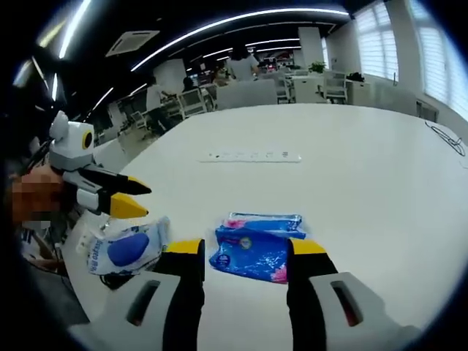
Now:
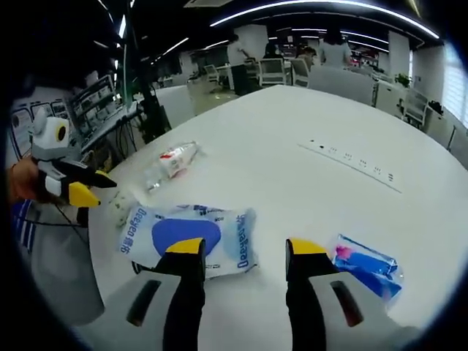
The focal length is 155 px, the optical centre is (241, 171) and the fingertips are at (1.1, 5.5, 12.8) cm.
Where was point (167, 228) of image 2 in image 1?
[117, 247]
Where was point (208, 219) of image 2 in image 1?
[141, 232]
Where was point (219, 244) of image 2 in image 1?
[148, 247]
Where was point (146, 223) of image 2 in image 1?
[103, 248]
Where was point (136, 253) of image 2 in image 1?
[101, 269]
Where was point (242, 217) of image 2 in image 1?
[159, 224]
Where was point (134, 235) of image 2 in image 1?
[97, 258]
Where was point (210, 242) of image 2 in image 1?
[142, 246]
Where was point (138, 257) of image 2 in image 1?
[103, 271]
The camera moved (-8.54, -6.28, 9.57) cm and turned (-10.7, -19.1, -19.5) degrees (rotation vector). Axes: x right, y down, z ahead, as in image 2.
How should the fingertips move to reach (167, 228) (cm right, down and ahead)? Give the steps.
Same point in image 1: (117, 247)
Lens distortion: large, but it has little effect on this depth
With the camera's turn undone = (117, 247) rotated by (10.7, 19.1, 19.5) degrees = (179, 177)
Disparity in y = 177 − 228 = -51 px
Pixels from centre = 177 − 171 = 6 px
Depth = (focal length × move down − pixels from centre × move ahead) / disparity = (155 × (-6.28) − 6 × 9.57) / (-51) = (-973.4 − 57.42) / (-51) = -1030.82 / (-51) = 20.2 cm
Right of the camera ≈ -11.1 cm
Down from the camera ≈ 8.6 cm
From the fingertips = (right, down, depth) − fingertips = (-11.1, 8.6, 20.2) − (1.1, 5.5, 12.8) = (-12.2, 3.1, 7.4) cm
Between the fingers? no
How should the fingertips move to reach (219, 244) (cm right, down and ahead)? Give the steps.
Same point in image 1: (148, 247)
Lens distortion: large, but it has little effect on this depth
With the camera's turn undone = (148, 247) rotated by (10.7, 19.1, 19.5) degrees = (199, 186)
Disparity in y = 186 − 244 = -58 px
Pixels from centre = 186 − 171 = 15 px
Depth = (focal length × move down − pixels from centre × move ahead) / disparity = (155 × (-6.28) − 15 × 9.57) / (-58) = (-973.4 − 143.55) / (-58) = -1116.95 / (-58) = 19.3 cm
Right of the camera ≈ -3.0 cm
Down from the camera ≈ 10.0 cm
From the fingertips = (right, down, depth) − fingertips = (-3.0, 10.0, 19.3) − (1.1, 5.5, 12.8) = (-4.1, 4.5, 6.5) cm
Between the fingers? no
